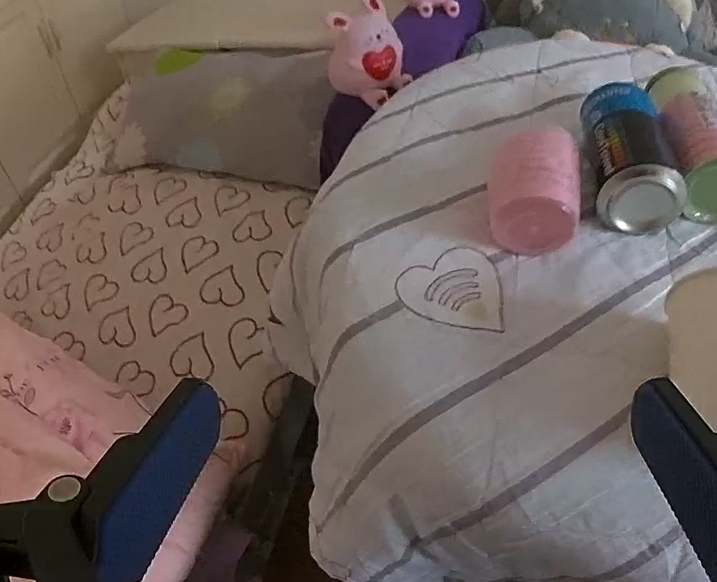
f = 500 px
Work out which of the point at (193, 370) and the point at (387, 207) is closer to the camera.
[a] the point at (387, 207) [b] the point at (193, 370)
a

Out of the point at (706, 150) and the point at (555, 485), which one is the farther away?
[a] the point at (555, 485) [b] the point at (706, 150)
b

From the camera, how far is the point at (73, 5)?
[a] 65.7 centimetres [b] 137.0 centimetres
b

Check whether the distance from the camera to the point at (693, 80) is below 54 centimetres.
[a] Yes [b] No
a

Find the depth of the point at (145, 0).
[a] 154.1 centimetres [b] 78.8 centimetres
a

